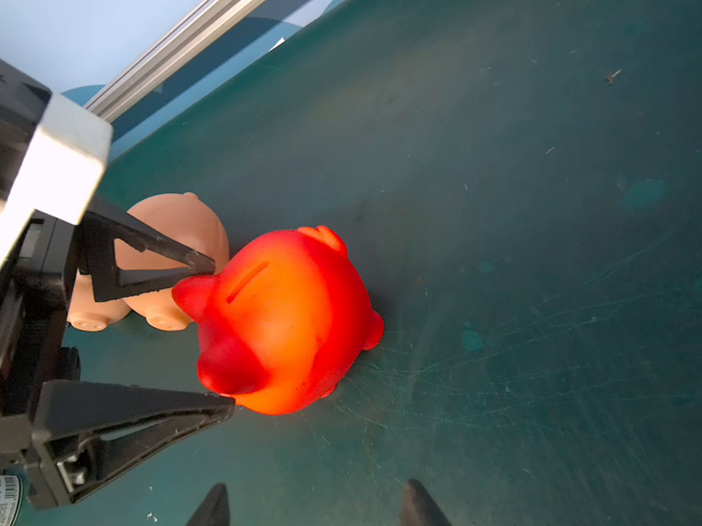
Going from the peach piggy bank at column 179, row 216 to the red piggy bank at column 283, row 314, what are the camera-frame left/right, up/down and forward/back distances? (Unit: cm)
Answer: 10.0 right, 7.8 down, 12.0 back
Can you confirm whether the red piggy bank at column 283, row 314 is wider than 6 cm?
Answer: Yes
